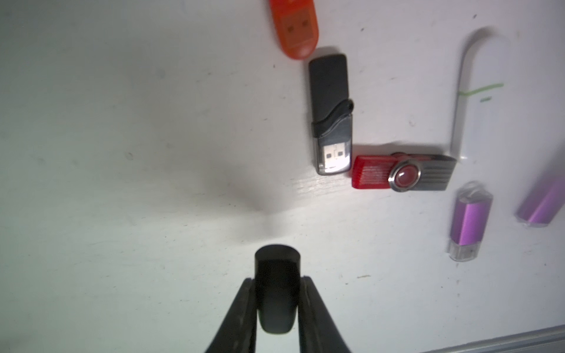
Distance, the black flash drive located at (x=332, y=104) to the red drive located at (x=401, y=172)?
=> 50 mm
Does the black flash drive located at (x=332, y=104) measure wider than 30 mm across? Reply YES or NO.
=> NO
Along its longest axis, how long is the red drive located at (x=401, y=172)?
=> 54 mm
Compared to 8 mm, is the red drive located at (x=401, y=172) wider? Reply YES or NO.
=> YES
